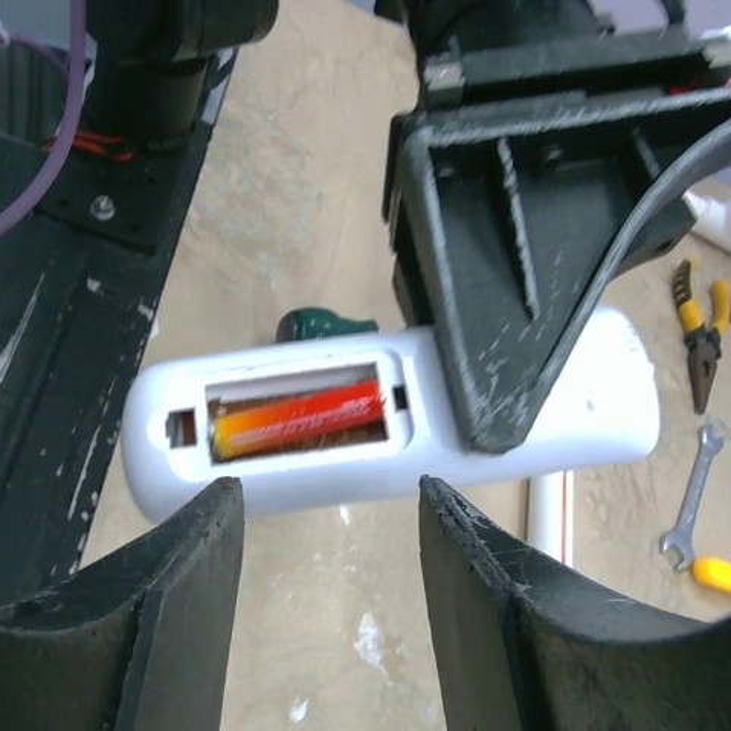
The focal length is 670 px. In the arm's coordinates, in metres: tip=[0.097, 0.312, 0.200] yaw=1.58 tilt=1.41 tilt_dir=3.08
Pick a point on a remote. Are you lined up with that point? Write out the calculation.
Remote: pixel (385, 414)
Spot straight below the gripper: (181, 645)
Offset right in the image ≈ 0.014 m
Offset up in the image ≈ 0.025 m
Image right, in the arm's axes = (cos(yaw), sin(yaw)) = (cos(1.58), sin(1.58)) = (-0.009, 1.000)
Image up, in the arm's axes = (-sin(yaw), cos(yaw)) = (-1.000, -0.009)
Move = offset right * image right + offset up * image up = 0.014 * (-0.009, 1.000) + 0.025 * (-1.000, -0.009) = (-0.025, 0.014) m
New position = tip + move = (0.097, 0.312) + (-0.025, 0.014) = (0.072, 0.326) m
Distance to move = sqrt((-0.025)^2 + 0.014^2) = 0.029 m
Lined up (within 0.02 m)? 0.029 >= 0.02, so no
